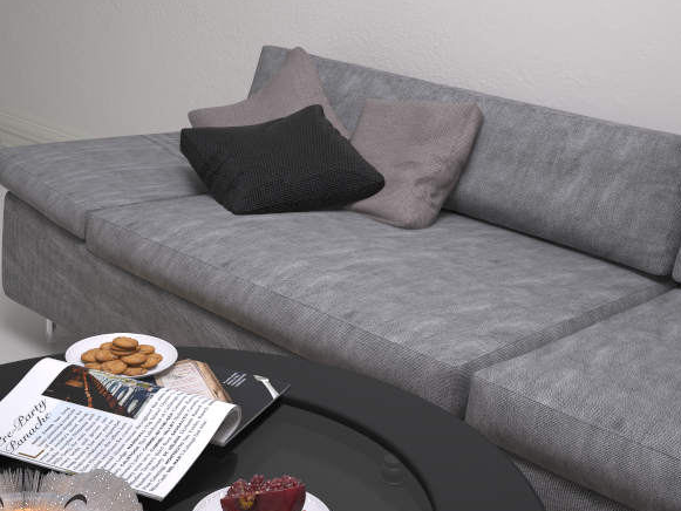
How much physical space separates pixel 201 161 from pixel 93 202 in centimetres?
28

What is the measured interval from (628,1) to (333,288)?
1222 millimetres

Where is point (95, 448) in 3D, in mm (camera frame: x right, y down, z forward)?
(-314, 247, 1381)

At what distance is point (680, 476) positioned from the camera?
5.00 feet

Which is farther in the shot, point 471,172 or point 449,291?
point 471,172

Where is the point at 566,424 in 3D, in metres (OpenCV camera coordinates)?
(0.36, 0.27, 1.65)

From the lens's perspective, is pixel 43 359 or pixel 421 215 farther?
pixel 421 215

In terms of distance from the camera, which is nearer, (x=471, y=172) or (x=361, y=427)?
(x=361, y=427)

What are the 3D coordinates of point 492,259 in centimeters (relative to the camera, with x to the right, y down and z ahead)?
(34, 1, 233)

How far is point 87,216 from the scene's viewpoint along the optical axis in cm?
248

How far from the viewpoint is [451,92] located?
2739 millimetres

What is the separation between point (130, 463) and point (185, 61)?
2.77 metres

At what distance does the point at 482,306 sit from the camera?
6.68 feet

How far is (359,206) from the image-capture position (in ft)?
8.39

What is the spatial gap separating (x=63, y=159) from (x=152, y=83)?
1.45 m

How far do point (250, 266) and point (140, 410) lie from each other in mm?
767

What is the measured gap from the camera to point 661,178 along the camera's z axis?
2310 millimetres

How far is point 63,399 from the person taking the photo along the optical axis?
4.80ft

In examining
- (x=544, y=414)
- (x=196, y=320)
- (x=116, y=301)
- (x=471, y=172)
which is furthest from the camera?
(x=471, y=172)

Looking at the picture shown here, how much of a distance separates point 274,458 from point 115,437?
8.3 inches

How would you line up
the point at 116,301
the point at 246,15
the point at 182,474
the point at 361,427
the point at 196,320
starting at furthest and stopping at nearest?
the point at 246,15
the point at 116,301
the point at 196,320
the point at 361,427
the point at 182,474

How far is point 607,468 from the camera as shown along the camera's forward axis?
159 cm

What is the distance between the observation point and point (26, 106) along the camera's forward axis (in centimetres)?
472
